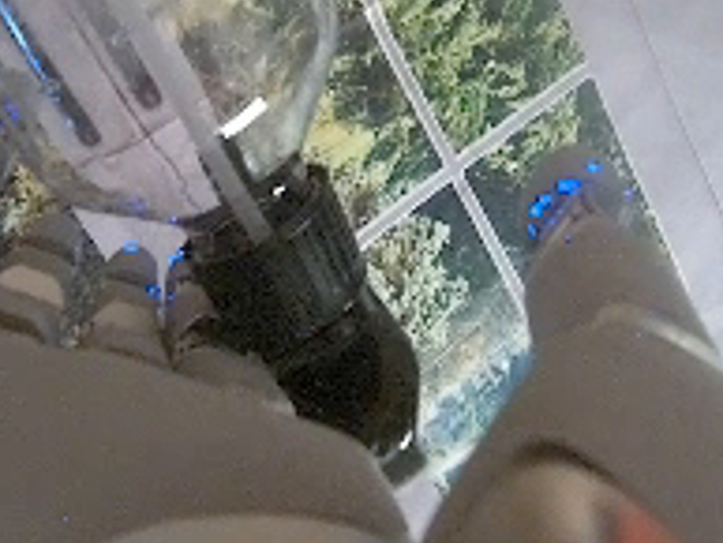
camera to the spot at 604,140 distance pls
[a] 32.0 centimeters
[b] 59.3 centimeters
b
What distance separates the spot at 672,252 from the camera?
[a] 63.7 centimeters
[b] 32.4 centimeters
a
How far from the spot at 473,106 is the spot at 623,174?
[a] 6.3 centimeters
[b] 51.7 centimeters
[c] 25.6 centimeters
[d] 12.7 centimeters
d
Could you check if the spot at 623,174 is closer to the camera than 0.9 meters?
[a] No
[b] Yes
b
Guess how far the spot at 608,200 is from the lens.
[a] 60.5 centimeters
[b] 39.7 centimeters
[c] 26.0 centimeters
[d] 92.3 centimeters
a
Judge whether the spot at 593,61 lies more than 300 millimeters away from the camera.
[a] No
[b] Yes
b
